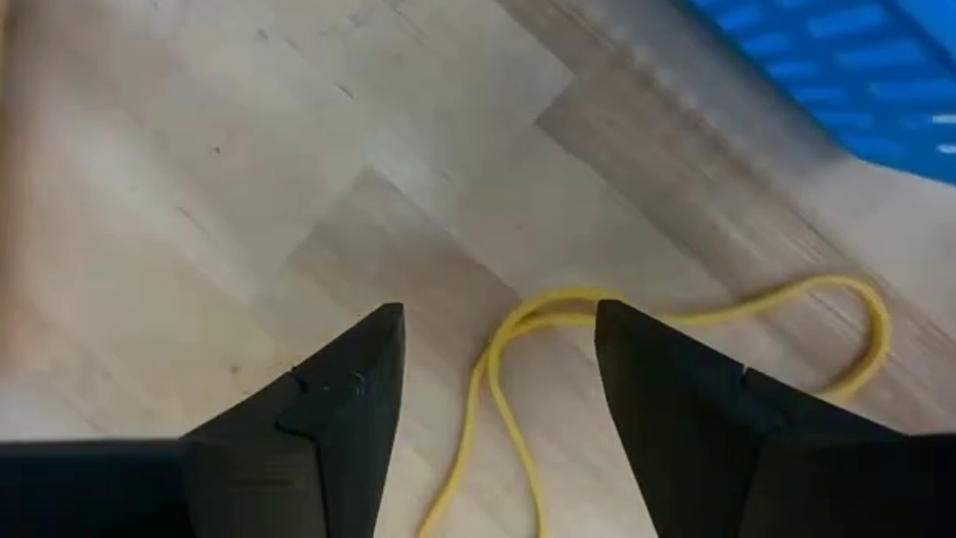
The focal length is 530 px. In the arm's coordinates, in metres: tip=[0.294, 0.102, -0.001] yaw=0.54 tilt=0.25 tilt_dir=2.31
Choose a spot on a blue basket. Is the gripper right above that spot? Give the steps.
Blue basket: at (857, 49)
Where the gripper would land: (513, 318)
Error right in the picture ≈ 0.048 m
Error up in the picture ≈ 0.051 m
Picture right, in the arm's axes = (cos(yaw), sin(yaw)) = (cos(0.54), sin(0.54)) = (0.858, 0.514)
Picture up, in the arm's axes = (-sin(yaw), cos(yaw)) = (-0.514, 0.858)
Move = error right × picture right + error up × picture up = 0.048 × (0.858, 0.514) + 0.051 × (-0.514, 0.858) = (0.015, 0.068) m
Target = tip + move = (0.294, 0.102) + (0.015, 0.068) = (0.309, 0.170) m
Length of the move = √(0.015² + 0.068²) = 0.070 m
Lined up (within 0.02 m)? 0.070 ≥ 0.02, so no
